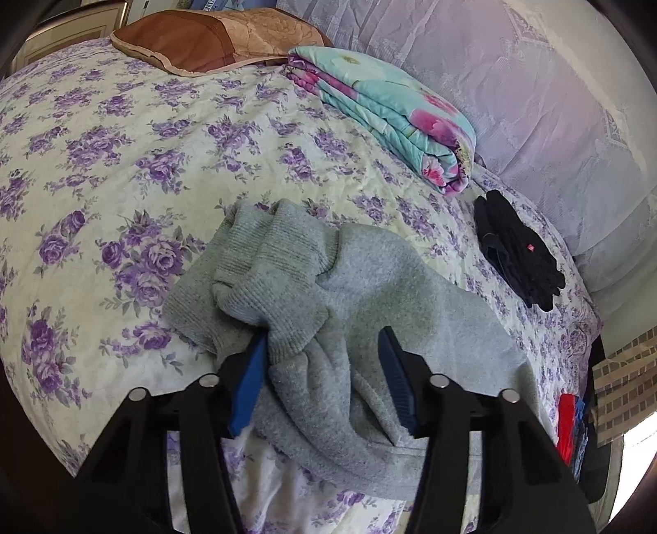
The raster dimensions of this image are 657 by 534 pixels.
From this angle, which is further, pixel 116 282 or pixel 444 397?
pixel 116 282

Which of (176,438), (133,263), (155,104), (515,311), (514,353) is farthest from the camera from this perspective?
(515,311)

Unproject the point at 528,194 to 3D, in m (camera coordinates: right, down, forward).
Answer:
(0.688, -0.258, 0.618)

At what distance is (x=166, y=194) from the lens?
16.2 cm

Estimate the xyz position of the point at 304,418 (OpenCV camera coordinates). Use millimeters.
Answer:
(-9, 68, 101)

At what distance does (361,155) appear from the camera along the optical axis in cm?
33.5

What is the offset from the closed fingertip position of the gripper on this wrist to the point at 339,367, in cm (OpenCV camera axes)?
(0.8, 1.4, -1.1)

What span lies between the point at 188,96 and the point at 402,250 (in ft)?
1.07

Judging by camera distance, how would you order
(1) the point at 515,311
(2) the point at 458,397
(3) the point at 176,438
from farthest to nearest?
(1) the point at 515,311, (3) the point at 176,438, (2) the point at 458,397

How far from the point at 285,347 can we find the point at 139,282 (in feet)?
0.33

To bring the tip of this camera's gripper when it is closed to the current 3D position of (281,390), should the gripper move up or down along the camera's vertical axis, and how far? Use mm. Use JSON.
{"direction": "down", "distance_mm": 19}

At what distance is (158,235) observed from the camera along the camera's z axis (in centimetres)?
14.4

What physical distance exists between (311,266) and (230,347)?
0.06m

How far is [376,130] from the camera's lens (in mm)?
414

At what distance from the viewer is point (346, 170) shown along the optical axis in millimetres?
305

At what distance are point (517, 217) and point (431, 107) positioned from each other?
0.33 meters

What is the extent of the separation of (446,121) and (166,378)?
23.42 inches

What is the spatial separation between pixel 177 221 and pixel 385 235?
149 millimetres

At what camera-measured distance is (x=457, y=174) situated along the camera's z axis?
40.0 centimetres

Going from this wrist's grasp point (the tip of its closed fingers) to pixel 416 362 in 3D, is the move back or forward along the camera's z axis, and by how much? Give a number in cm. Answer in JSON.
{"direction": "back", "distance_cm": 4.3}

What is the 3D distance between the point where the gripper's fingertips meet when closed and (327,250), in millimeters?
49

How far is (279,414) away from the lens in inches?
4.16

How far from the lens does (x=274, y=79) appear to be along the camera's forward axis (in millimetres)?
356

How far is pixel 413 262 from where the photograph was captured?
6.85 inches

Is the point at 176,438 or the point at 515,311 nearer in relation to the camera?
the point at 176,438

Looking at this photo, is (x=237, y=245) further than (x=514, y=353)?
No

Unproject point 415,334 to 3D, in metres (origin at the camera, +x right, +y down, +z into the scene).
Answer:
(0.061, 0.043, 0.159)
